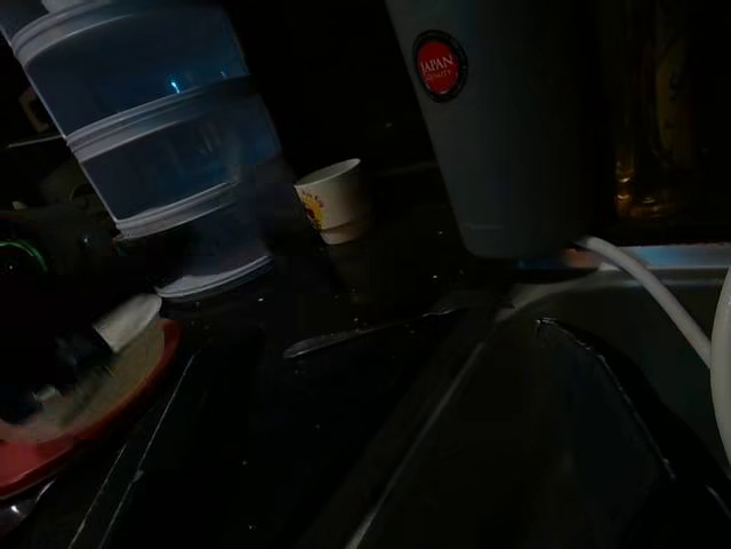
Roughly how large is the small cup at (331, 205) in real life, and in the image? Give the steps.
True span: about 7.4 cm
Edge pixels: (307, 214), (367, 194)
Span in the image = sqrt((367 - 307)^2 + (214 - 194)^2) = 63 px
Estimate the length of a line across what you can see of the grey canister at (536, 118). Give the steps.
True span: about 11.8 cm
Edge pixels: (430, 132), (595, 111)
Span in the image = sqrt((595 - 430)^2 + (132 - 111)^2) = 166 px
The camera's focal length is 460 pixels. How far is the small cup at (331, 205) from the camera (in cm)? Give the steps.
Distance = focal length * true span / span in the image = 460 * 7.4 / 63 = 54.0 cm
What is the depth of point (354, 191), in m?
0.521
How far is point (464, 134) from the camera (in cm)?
32.8
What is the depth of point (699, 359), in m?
0.310
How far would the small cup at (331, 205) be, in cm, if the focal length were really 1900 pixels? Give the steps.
Distance = focal length * true span / span in the image = 1900 * 7.4 / 63 = 223.2 cm
